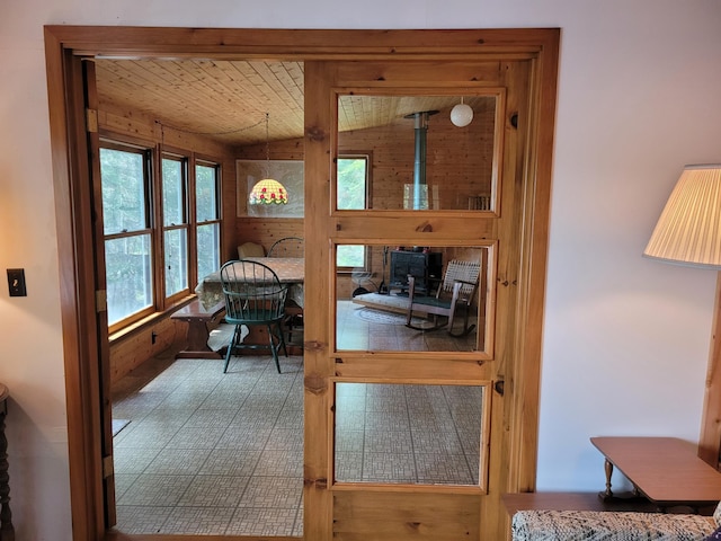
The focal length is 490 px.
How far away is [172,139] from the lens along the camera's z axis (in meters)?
5.00

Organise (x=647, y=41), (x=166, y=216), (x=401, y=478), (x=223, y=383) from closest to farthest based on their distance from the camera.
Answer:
(x=647, y=41)
(x=401, y=478)
(x=223, y=383)
(x=166, y=216)

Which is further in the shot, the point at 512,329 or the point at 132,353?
the point at 132,353

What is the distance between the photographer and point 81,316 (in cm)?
188

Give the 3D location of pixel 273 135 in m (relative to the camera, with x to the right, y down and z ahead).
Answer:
(-1.17, -1.80, 6.56)

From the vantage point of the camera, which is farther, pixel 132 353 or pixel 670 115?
pixel 132 353

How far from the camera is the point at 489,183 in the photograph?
185 cm

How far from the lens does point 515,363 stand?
188 cm

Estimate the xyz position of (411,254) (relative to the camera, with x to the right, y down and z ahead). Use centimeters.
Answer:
(21, -7, 204)

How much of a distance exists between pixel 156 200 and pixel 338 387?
11.2 ft

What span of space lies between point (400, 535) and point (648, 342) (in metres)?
1.23

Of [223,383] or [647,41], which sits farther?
[223,383]

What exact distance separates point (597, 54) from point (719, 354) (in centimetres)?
117

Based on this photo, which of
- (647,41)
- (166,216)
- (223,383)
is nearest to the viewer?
(647,41)

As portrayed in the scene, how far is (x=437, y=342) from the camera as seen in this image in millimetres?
1958

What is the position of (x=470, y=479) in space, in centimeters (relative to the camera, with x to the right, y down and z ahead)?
(45, 85, 201)

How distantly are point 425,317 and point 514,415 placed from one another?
513 millimetres

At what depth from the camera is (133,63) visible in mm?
2898

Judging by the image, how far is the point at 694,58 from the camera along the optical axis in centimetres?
169

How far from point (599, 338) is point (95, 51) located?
2.11 meters

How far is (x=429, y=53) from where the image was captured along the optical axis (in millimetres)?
1727

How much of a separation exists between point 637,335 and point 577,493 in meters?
0.65

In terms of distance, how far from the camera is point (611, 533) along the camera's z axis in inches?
51.1
